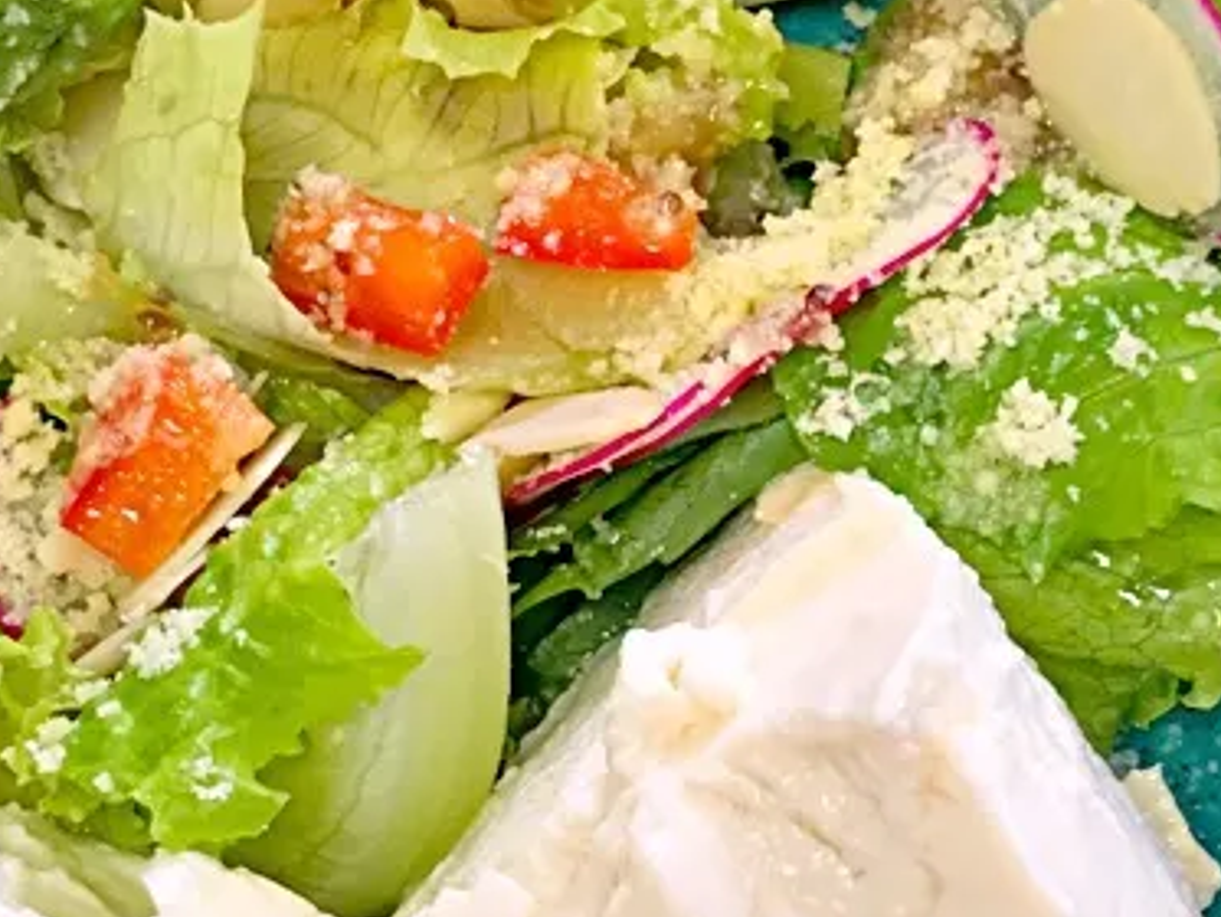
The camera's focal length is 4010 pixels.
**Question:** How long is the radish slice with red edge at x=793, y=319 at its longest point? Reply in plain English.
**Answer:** I'd put the radish slice with red edge at x=793, y=319 at 4 centimetres.

